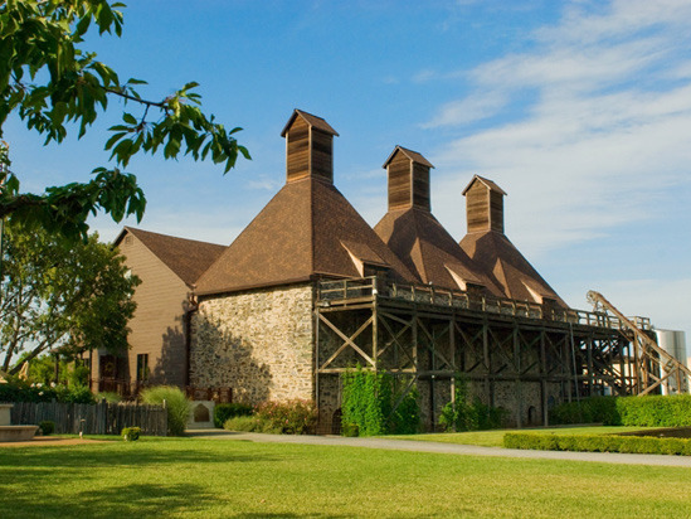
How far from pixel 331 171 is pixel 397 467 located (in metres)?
22.7

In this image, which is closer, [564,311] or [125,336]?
[125,336]

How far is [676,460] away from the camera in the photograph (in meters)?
16.7

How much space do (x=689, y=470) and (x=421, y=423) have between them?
16855 millimetres

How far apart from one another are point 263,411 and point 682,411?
1969 cm

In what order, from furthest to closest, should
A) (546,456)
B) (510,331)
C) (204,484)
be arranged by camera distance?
(510,331) > (546,456) > (204,484)

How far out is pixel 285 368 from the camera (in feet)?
96.7

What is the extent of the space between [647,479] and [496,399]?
23.1 metres

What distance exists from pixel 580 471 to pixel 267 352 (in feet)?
58.3

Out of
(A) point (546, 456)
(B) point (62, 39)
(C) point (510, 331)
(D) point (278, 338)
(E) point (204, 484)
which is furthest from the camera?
(C) point (510, 331)

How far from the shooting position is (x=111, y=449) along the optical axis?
1754cm

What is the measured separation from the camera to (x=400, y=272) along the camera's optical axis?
3350 cm

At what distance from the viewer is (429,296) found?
107ft

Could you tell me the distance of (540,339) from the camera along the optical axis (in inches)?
1540

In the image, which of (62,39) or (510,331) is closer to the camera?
(62,39)

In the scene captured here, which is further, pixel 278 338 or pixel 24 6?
pixel 278 338

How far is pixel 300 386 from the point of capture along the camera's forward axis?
2885cm

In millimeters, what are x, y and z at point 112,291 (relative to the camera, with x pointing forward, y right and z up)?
(32259, -9955, -1372)

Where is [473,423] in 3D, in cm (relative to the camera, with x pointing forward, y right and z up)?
(3159, 538, -688)

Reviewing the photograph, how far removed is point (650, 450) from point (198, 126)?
55.5ft

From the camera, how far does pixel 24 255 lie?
99.5 ft

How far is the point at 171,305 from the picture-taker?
34726 mm

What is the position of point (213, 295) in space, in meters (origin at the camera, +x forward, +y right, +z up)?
(32.91, -5.76, -1.57)
